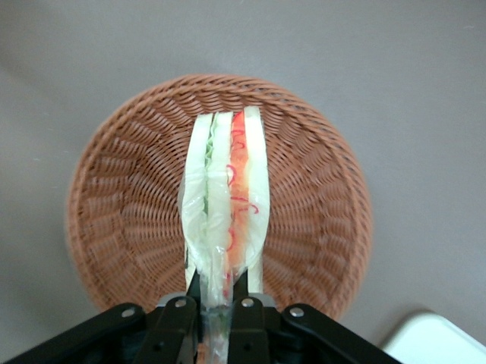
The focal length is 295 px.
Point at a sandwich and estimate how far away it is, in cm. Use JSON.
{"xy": [226, 198], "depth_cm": 14.9}
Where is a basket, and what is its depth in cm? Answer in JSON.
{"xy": [114, 204], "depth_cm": 31.7}
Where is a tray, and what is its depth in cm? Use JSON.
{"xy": [437, 342], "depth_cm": 34.7}
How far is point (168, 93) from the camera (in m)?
0.264
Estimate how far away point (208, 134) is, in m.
0.171
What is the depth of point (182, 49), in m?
0.314
